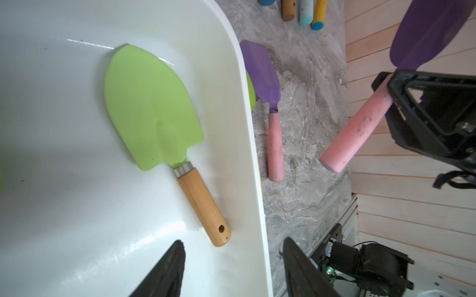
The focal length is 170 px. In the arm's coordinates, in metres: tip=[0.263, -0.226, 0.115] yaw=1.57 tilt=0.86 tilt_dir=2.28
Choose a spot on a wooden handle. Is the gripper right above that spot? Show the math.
Wooden handle: at (194, 188)
Going straight down, the gripper lands at: (171, 209)
Error right in the image ≈ 0.013 m
Error up in the image ≈ 0.021 m
Image right, in the arm's axes = (cos(yaw), sin(yaw)) = (cos(1.57), sin(1.57)) = (0.001, 1.000)
Image up, in the arm's axes = (-sin(yaw), cos(yaw)) = (-1.000, 0.001)
Move = error right · image right + error up · image up = 0.013 · (0.001, 1.000) + 0.021 · (-1.000, 0.001) = (-0.021, 0.013) m
Target = tip + move = (0.263, -0.226) + (-0.021, 0.013) = (0.242, -0.213) m
Distance to move = √((-0.021)² + 0.013²) = 0.025 m
Lined up (within 0.02 m)? 0.025 ≥ 0.02, so no
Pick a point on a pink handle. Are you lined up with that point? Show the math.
Pink handle: at (336, 157)
Going straight down, the gripper lands at: (171, 209)
Error right in the image ≈ 0.117 m
Error up in the image ≈ 0.048 m
Image right, in the arm's axes = (cos(yaw), sin(yaw)) = (cos(1.57), sin(1.57)) = (0.001, 1.000)
Image up, in the arm's axes = (-sin(yaw), cos(yaw)) = (-1.000, 0.001)
Move = error right · image right + error up · image up = 0.117 · (0.001, 1.000) + 0.048 · (-1.000, 0.001) = (-0.048, 0.117) m
Target = tip + move = (0.263, -0.226) + (-0.048, 0.117) = (0.215, -0.109) m
Distance to move = √((-0.048)² + 0.117²) = 0.126 m
Lined up (within 0.02 m)? 0.126 ≥ 0.02, so no
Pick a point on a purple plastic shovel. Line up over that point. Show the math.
Purple plastic shovel: at (258, 64)
Going straight down, the gripper lands at: (171, 209)
Error right in the image ≈ 0.112 m
Error up in the image ≈ 0.172 m
Image right, in the arm's axes = (cos(yaw), sin(yaw)) = (cos(1.57), sin(1.57)) = (0.001, 1.000)
Image up, in the arm's axes = (-sin(yaw), cos(yaw)) = (-1.000, 0.001)
Move = error right · image right + error up · image up = 0.112 · (0.001, 1.000) + 0.172 · (-1.000, 0.001) = (-0.172, 0.112) m
Target = tip + move = (0.263, -0.226) + (-0.172, 0.112) = (0.091, -0.114) m
Distance to move = √((-0.172)² + 0.112²) = 0.205 m
Already lined up (within 0.02 m)? 0.205 ≥ 0.02, so no
